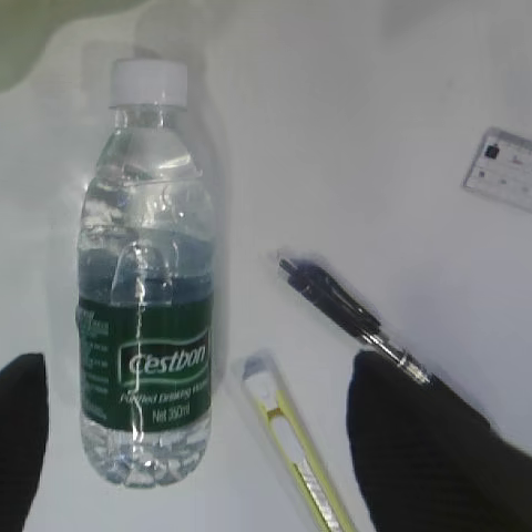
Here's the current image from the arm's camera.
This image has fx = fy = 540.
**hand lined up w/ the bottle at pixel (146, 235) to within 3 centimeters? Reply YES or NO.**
YES.

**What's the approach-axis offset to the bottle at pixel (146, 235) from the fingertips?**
10.4 centimeters.

